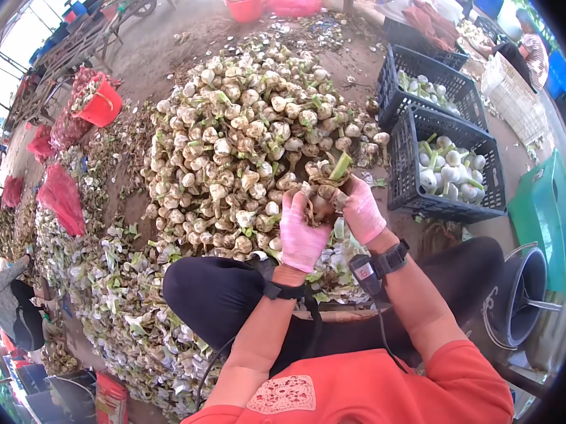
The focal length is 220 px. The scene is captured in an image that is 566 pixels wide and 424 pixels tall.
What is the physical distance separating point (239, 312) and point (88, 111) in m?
1.20

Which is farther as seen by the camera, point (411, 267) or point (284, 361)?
point (284, 361)

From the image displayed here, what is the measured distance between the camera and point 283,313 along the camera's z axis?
319 millimetres

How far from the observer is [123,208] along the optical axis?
2.588 feet

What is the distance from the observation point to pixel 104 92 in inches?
28.05

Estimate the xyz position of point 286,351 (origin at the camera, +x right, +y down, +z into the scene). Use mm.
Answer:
(10, 266, 354)

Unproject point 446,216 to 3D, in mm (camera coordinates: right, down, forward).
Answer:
(637, 18, 672)

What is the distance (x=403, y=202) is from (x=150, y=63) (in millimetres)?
1614

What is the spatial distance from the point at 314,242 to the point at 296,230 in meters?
0.03

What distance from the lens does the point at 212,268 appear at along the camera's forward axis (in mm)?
350

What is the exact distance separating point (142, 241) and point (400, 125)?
42.00 inches

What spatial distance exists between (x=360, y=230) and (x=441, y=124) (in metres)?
0.58

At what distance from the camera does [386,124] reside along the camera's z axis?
0.71m

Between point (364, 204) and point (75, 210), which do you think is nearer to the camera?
point (364, 204)

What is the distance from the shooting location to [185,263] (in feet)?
1.05

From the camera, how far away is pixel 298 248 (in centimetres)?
32.7

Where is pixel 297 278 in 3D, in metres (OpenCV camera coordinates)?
(0.024, 0.105, 0.329)

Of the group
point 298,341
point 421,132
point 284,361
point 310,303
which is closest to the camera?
point 284,361

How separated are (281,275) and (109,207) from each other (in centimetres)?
96.9

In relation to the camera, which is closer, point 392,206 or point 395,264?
point 395,264

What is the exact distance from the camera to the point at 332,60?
32.43 inches

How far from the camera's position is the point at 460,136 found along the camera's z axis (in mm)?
562

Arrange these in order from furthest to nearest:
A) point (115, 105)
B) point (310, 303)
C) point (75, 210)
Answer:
point (115, 105) > point (75, 210) > point (310, 303)
